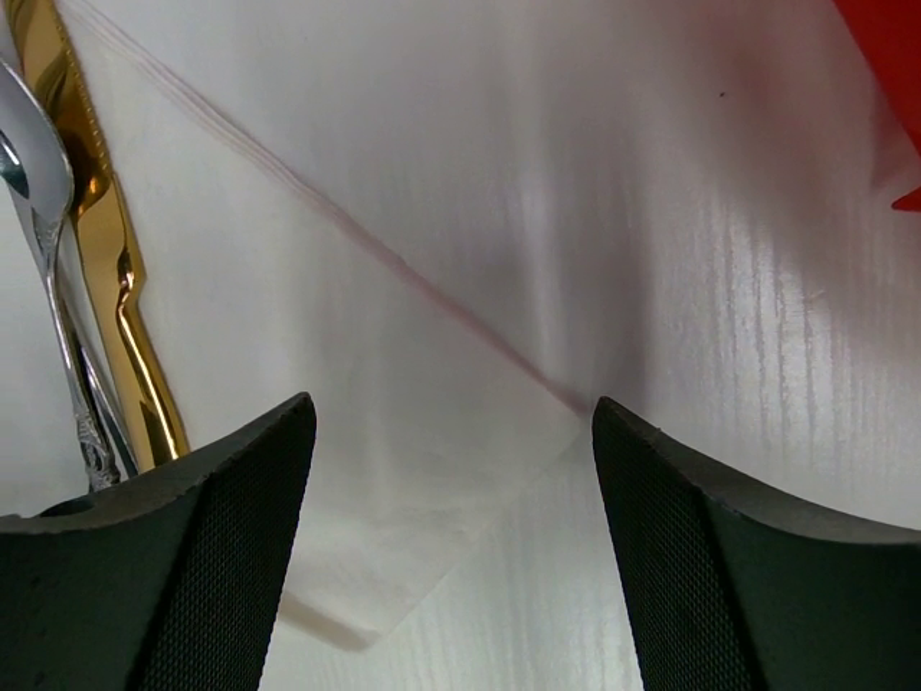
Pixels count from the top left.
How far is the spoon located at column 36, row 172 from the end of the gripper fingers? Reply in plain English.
approx 13.6 centimeters
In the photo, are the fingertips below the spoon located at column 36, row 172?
yes
